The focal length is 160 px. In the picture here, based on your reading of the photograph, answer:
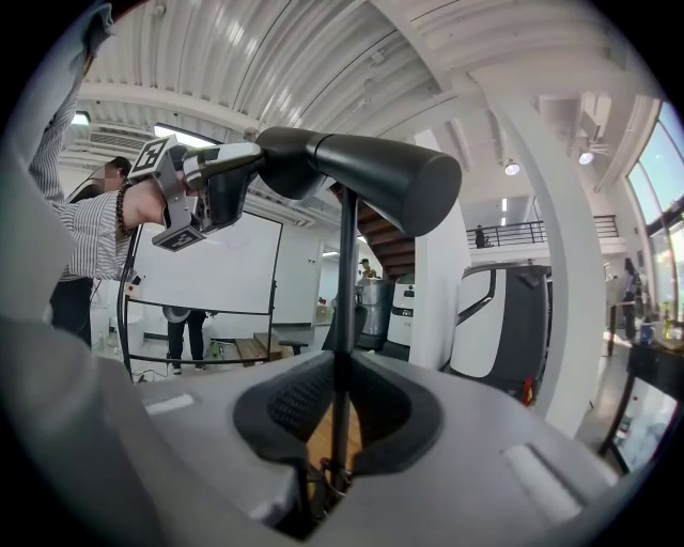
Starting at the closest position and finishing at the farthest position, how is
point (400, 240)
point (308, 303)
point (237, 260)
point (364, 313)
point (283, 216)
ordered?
point (364, 313), point (237, 260), point (400, 240), point (283, 216), point (308, 303)

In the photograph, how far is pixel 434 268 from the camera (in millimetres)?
1120

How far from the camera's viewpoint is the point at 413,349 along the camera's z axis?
1.000 metres

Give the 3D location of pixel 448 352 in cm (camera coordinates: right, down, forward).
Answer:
(114.7, 86.5, 148.2)

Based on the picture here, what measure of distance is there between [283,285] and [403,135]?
3.250m

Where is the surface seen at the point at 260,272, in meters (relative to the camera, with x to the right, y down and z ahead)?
(-0.743, -0.003, 1.341)

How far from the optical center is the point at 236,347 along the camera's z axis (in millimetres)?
2204

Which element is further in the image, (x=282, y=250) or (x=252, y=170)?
(x=282, y=250)

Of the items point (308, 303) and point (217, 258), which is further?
point (308, 303)

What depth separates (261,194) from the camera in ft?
9.432

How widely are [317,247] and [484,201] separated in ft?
21.434

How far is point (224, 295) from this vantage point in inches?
44.37

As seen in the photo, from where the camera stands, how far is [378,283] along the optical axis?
2.366 m

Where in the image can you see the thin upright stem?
[344,277]

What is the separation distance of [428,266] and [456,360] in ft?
2.473

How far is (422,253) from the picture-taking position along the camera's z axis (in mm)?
1064

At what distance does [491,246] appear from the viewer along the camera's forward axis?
4.553 meters

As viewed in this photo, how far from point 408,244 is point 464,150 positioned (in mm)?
5208
